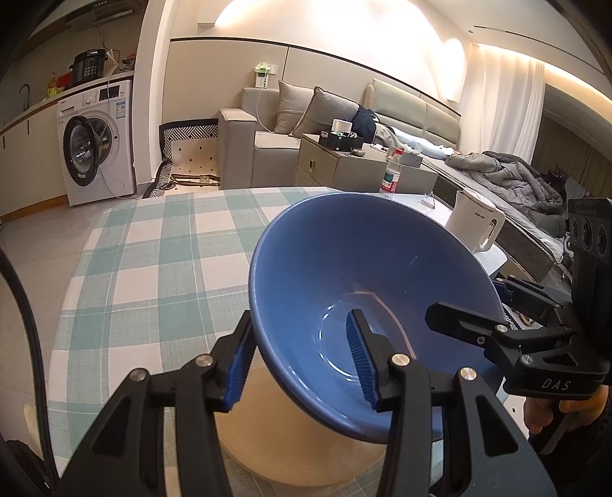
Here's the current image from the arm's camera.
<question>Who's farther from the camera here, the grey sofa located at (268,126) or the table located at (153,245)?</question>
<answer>The grey sofa is the more distant one.</answer>
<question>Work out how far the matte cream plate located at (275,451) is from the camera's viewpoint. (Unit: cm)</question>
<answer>Approximately 16.5 centimetres.</answer>
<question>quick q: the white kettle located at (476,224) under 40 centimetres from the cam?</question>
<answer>nope</answer>
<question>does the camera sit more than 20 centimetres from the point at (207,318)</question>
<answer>yep</answer>
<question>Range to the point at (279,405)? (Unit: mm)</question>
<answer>Roughly 208 millimetres.</answer>
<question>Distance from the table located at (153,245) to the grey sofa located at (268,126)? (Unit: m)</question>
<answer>They're about 1.837 metres apart.</answer>
